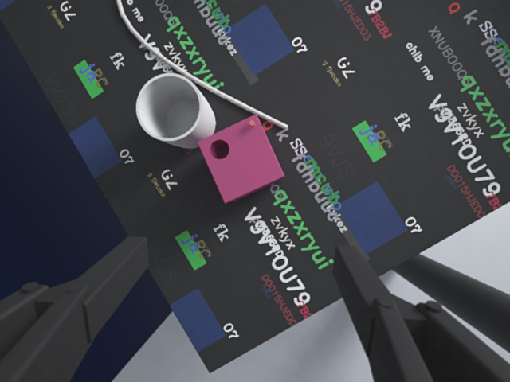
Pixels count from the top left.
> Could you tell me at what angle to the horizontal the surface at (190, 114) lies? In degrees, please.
0 degrees
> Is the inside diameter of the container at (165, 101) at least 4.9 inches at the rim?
no
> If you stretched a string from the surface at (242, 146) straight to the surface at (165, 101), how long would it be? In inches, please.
5.1 inches
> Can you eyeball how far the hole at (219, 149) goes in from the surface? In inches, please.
1.4 inches
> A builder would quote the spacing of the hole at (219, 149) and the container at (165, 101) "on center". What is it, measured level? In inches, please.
2.7 inches
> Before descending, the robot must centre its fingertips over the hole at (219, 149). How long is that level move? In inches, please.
3.3 inches
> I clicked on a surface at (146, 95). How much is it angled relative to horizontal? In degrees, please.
89 degrees
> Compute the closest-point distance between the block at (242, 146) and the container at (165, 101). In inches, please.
0.5 inches
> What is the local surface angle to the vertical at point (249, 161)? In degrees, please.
90 degrees
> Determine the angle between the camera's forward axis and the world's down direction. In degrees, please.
4 degrees
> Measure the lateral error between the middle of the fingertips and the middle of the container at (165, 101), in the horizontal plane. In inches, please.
5.9 inches
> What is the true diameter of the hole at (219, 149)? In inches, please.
0.8 inches
